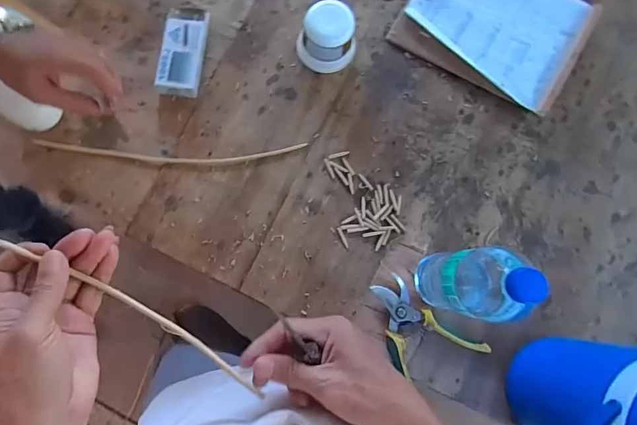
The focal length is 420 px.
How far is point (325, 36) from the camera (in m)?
0.615
